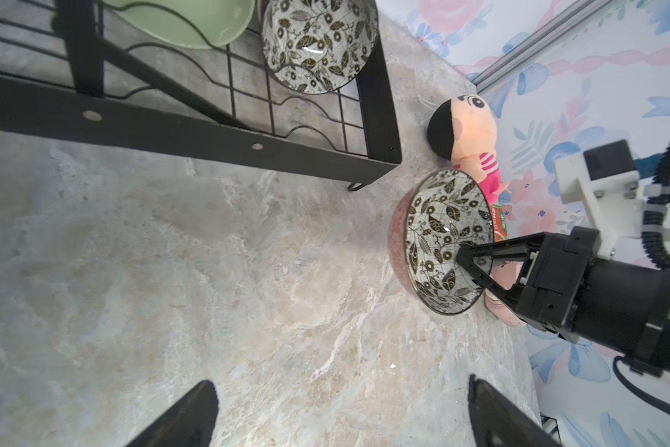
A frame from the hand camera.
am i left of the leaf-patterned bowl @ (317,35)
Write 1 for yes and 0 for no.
0

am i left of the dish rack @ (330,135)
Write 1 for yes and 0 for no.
0

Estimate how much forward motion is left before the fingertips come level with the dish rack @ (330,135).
289 mm

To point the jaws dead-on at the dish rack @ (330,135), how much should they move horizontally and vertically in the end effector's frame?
18 mm left, then 49 mm up

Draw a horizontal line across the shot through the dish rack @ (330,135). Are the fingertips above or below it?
below

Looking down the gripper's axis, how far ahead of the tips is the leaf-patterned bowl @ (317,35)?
301 mm

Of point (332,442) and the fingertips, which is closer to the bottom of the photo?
point (332,442)

